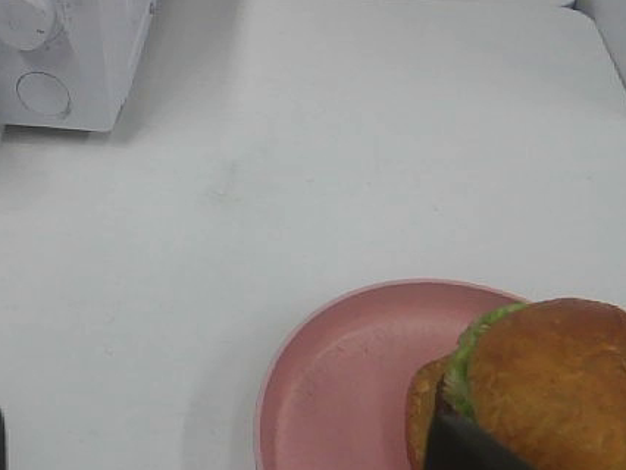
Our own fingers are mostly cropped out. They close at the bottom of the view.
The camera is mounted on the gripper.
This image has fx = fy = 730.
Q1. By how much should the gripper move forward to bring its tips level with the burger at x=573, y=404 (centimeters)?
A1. 13.8 centimeters

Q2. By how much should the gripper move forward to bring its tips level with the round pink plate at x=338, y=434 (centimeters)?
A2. 21.7 centimeters

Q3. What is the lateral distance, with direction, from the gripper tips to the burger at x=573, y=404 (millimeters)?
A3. Right: 135 millimeters

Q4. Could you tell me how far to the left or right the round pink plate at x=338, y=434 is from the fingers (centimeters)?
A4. Right: 6.5 centimeters

